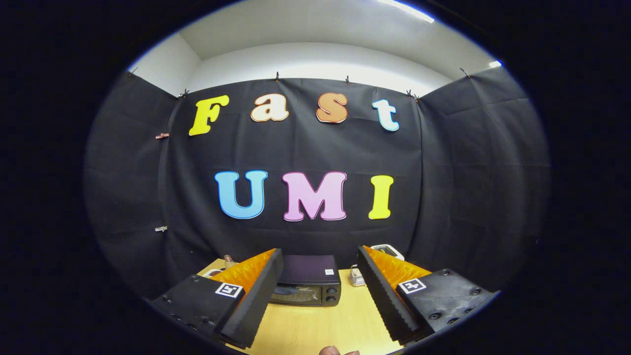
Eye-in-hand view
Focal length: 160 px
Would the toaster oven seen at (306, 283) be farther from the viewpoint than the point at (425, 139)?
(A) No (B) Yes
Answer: A
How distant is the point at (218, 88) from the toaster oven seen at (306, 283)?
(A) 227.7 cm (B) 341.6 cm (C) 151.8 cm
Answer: C
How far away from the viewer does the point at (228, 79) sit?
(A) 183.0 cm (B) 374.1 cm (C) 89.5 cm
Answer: C
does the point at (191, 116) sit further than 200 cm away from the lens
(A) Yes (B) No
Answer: B
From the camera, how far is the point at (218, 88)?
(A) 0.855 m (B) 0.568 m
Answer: A
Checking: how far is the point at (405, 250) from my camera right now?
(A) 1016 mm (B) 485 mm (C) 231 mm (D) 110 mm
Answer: A
